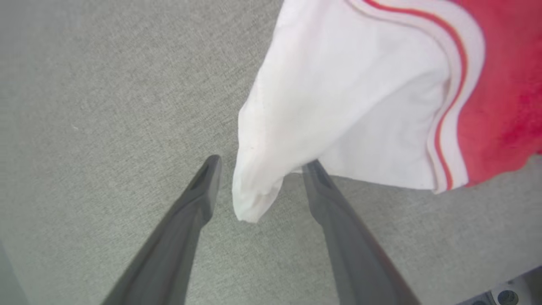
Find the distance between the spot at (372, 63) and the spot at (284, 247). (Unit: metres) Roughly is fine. 0.12 metres.
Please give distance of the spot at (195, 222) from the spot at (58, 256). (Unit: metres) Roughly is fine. 0.19 metres.
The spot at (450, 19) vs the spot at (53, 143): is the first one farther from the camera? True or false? False.
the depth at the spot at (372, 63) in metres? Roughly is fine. 0.11 metres.
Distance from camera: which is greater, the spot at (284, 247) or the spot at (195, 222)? The spot at (284, 247).
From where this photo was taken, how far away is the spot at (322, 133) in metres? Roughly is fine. 0.11 metres.
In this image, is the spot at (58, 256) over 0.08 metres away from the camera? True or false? True.
